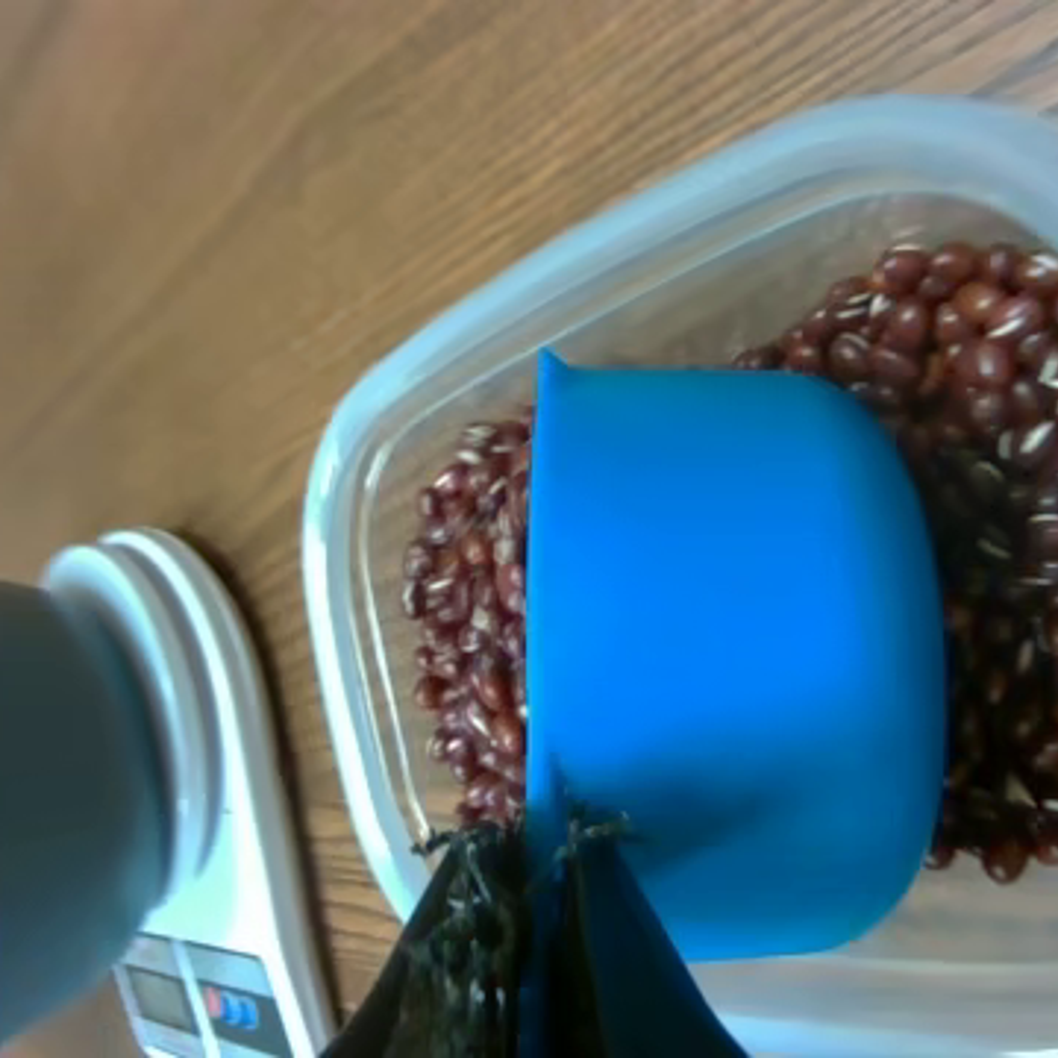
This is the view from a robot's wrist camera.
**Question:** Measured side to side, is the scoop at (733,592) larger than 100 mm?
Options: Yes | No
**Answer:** No

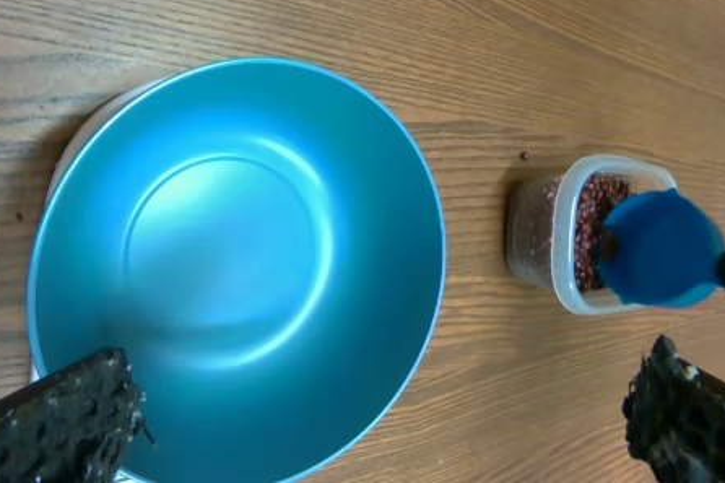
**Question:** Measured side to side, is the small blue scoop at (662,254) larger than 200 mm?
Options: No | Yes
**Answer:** No

